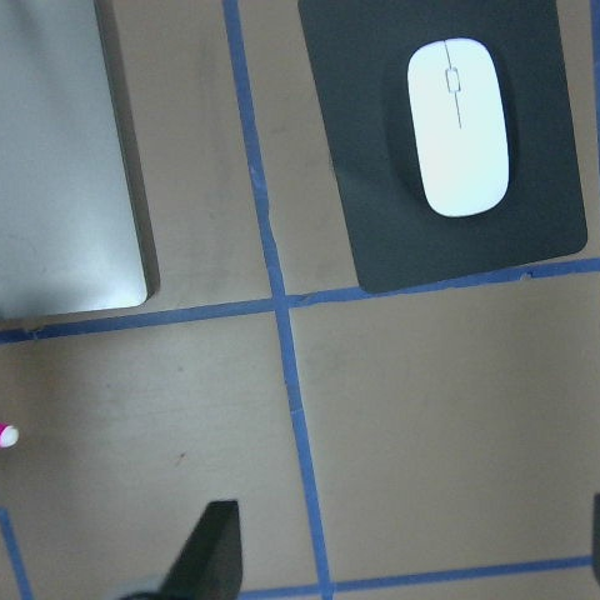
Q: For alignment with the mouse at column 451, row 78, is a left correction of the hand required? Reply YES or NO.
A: NO
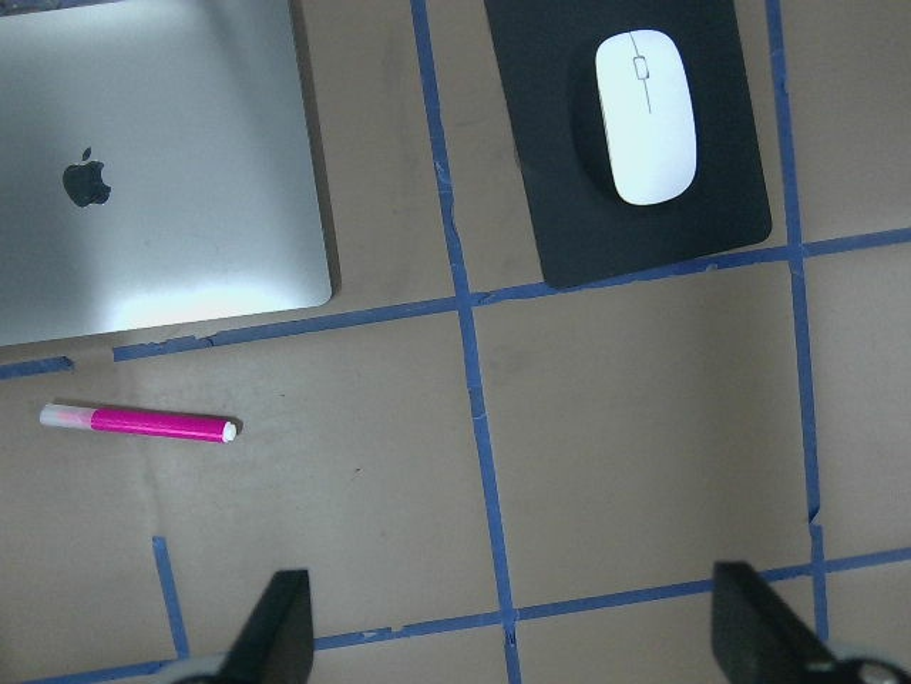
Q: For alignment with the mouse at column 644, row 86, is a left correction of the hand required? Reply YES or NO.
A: NO
